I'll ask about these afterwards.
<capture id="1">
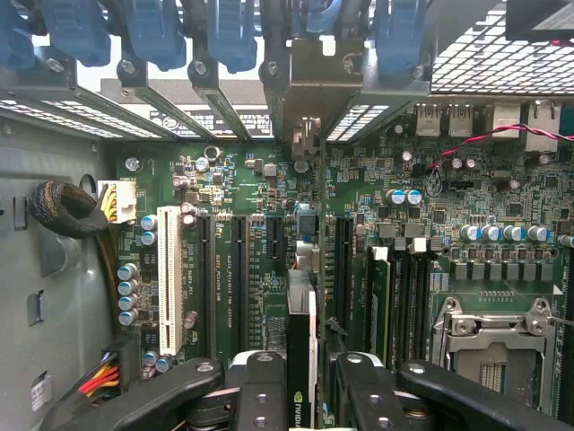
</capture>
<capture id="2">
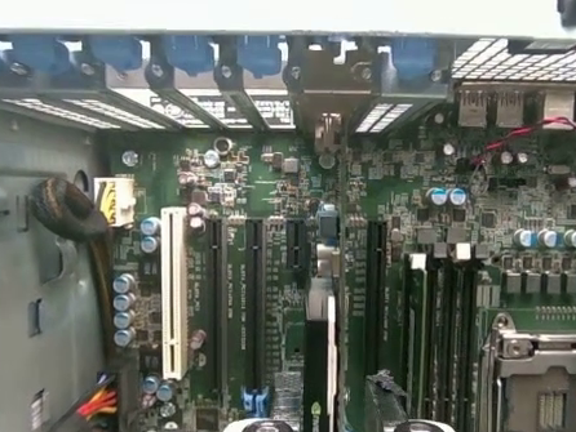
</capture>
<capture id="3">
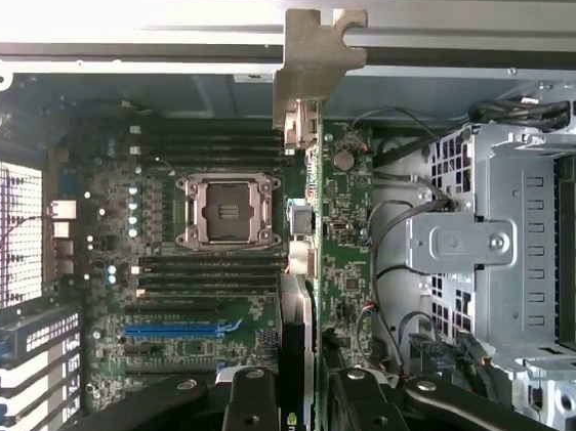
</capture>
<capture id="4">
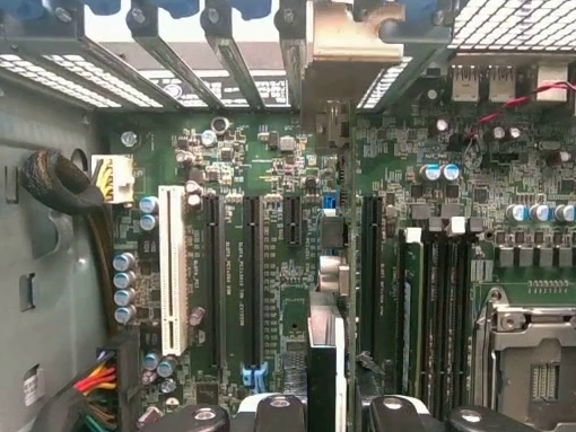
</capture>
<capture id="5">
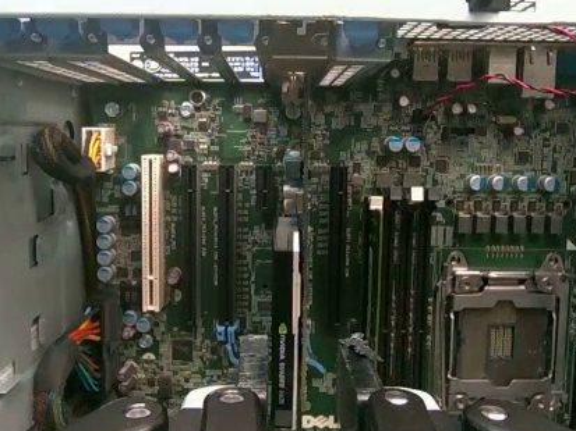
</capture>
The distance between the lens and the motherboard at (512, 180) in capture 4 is 8.9 inches.
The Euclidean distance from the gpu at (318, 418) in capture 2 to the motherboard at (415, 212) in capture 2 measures 4.6 inches.
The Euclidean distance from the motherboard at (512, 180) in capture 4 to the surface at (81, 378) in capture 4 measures 9.1 inches.
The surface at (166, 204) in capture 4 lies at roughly 8.8 inches from the camera.
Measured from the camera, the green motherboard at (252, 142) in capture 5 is 12.0 inches away.
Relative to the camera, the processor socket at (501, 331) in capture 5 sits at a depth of 12.5 inches.
